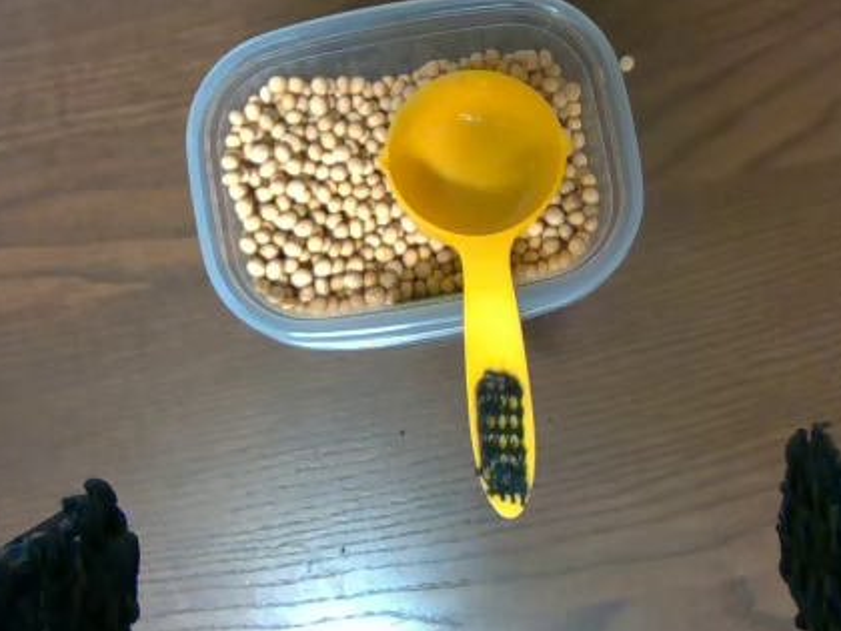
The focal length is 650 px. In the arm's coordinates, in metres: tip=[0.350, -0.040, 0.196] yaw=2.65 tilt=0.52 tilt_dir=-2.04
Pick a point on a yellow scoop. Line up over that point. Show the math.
Yellow scoop: pixel (475, 145)
Where the gripper would land: (438, 408)
Gap right in the picture ≈ 0.013 m
Gap up in the picture ≈ 0.105 m
Picture right, in the arm's axes = (cos(yaw), sin(yaw)) = (cos(2.65), sin(2.65)) = (-0.882, 0.472)
Picture up, in the arm's axes = (-sin(yaw), cos(yaw)) = (-0.472, -0.882)
Move = gap right * picture right + gap up * picture up = 0.013 * (-0.882, 0.472) + 0.105 * (-0.472, -0.882) = (-0.061, -0.086) m
Target = tip + move = (0.350, -0.040) + (-0.061, -0.086) = (0.289, -0.126) m
Length of the move = sqrt((-0.061)^2 + (-0.086)^2) = 0.105 m
Already lined up (within 0.02 m)? 0.105 >= 0.02, so no
